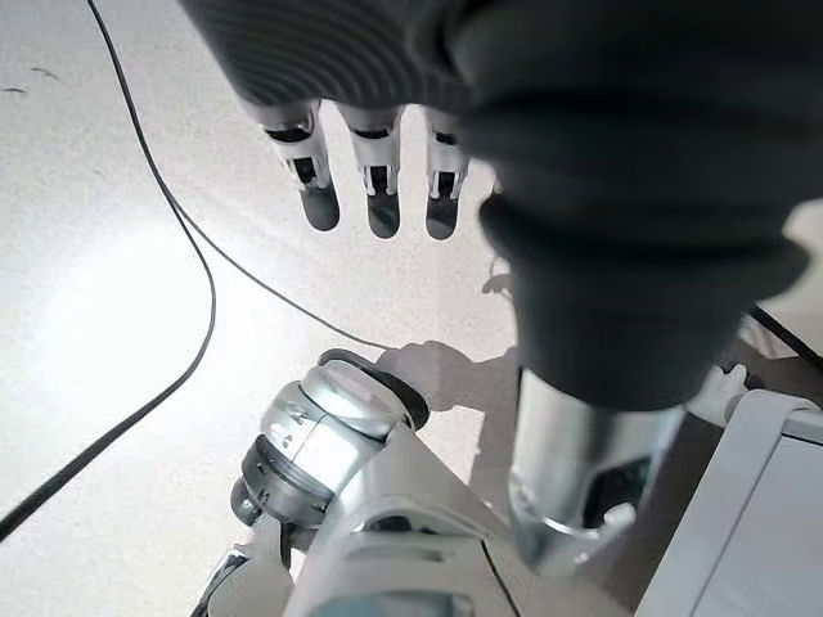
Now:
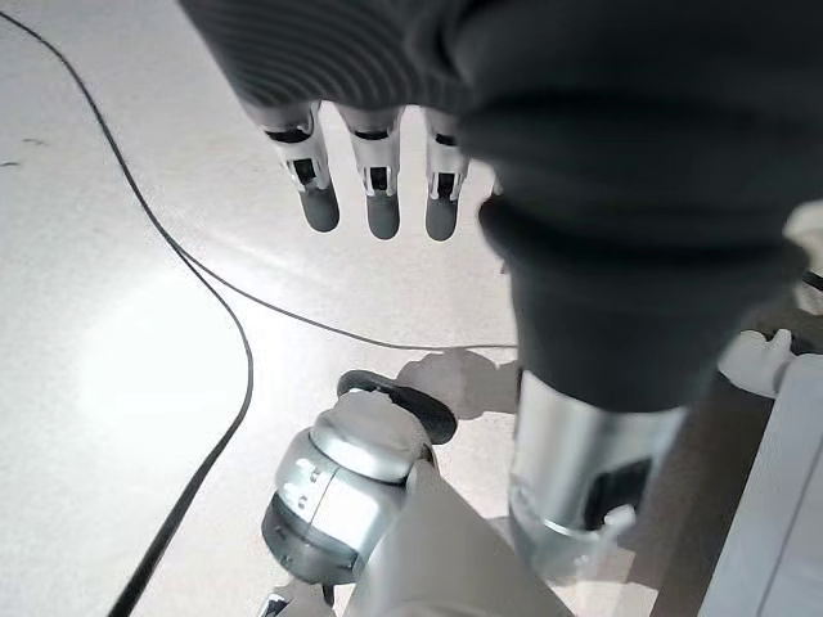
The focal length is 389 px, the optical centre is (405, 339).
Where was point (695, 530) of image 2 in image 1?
[636, 543]
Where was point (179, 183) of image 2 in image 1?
[186, 137]
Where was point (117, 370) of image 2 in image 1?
[96, 315]
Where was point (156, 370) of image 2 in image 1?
[136, 321]
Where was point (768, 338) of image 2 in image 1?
[726, 372]
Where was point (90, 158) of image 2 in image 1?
[99, 98]
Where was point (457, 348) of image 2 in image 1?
[437, 342]
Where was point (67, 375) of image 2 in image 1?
[43, 313]
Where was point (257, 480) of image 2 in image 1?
[224, 443]
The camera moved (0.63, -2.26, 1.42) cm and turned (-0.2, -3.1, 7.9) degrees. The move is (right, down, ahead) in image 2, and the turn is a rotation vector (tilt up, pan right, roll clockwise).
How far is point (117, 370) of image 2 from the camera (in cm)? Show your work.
Same point in image 1: (96, 315)
Lens distortion: small
With the camera's turn undone = (96, 315) rotated by (0.2, 3.1, -7.9) degrees = (128, 354)
Parallax in y = 354 − 370 = -16 px
Pixels from centre = 354 − 339 = 15 px
Depth = (focal length × move down − pixels from centre × move ahead) / parallax = (389 × (-2.26) − 15 × 1.42) / (-16) = (-879.14 − 21.3) / (-16) = -900.44 / (-16) = 56.3 cm
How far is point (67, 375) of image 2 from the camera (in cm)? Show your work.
Same point in image 1: (43, 313)
Lens distortion: small
With the camera's turn undone = (43, 313) rotated by (0.2, 3.1, -7.9) degrees = (80, 359)
Parallax in y = 359 − 375 = -16 px
Pixels from centre = 359 − 339 = 20 px
Depth = (focal length × move down − pixels from centre × move ahead) / parallax = (389 × (-2.26) − 20 × 1.42) / (-16) = (-879.14 − 28.4) / (-16) = -907.54 / (-16) = 56.7 cm
